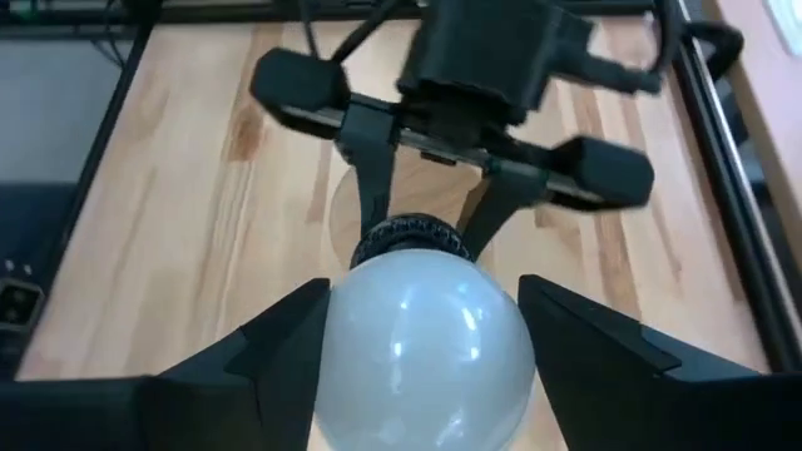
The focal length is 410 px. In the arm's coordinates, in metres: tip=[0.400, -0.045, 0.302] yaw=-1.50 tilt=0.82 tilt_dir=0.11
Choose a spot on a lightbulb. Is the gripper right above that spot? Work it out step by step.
Lightbulb: at (420, 345)
Going straight down, the gripper lands at: (438, 293)
Gap right in the image ≈ -0.005 m
Gap up in the image ≈ -0.016 m
Image right, in the arm's axes = (cos(yaw), sin(yaw)) = (cos(-1.50), sin(-1.50)) = (0.071, -0.997)
Image up, in the arm's axes = (-sin(yaw), cos(yaw)) = (0.997, 0.071)
Move = gap right × image right + gap up × image up = -0.005 × (0.071, -0.997) + (-0.016) × (0.997, 0.071) = (-0.016, 0.004) m
Goal = tip + move = (0.400, -0.045) + (-0.016, 0.004) = (0.384, -0.041) m
Distance to move = √((-0.016)² + 0.004²) = 0.016 m
Lined up (within 0.02 m)? 0.016 < 0.02, so yes
